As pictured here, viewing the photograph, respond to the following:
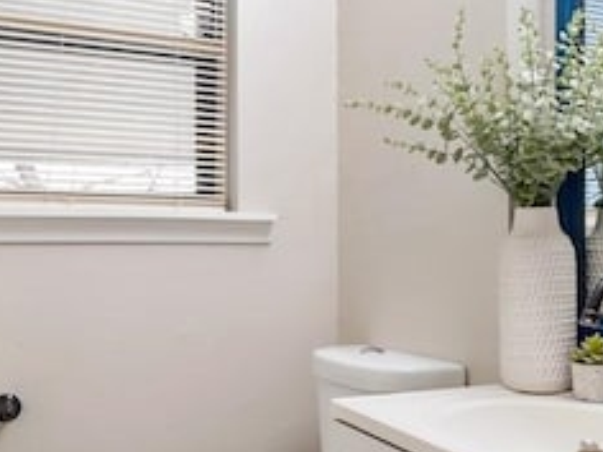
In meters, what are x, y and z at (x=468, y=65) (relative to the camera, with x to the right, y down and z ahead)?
(0.34, -0.31, 1.49)

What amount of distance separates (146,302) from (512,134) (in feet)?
3.21

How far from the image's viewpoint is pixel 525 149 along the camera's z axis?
1199 mm

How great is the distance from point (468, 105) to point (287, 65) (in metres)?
0.84

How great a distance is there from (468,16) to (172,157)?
0.80 metres

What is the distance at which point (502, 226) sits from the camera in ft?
4.60

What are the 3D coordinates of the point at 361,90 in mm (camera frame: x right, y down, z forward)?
(156, -334, 1903)

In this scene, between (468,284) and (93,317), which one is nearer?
(468,284)

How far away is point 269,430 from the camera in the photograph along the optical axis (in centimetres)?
189

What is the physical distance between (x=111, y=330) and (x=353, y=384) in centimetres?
60

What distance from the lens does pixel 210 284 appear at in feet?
6.08

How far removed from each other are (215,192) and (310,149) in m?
0.27

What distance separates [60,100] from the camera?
1810 mm

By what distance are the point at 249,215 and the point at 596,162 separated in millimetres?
909

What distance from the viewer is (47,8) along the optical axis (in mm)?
1805

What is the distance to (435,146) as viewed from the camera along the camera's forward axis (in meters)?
1.58

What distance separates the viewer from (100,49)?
1.86 metres

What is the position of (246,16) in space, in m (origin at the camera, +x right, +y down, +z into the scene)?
(-0.13, -0.52, 1.94)

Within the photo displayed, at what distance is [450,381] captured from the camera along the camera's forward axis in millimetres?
1471
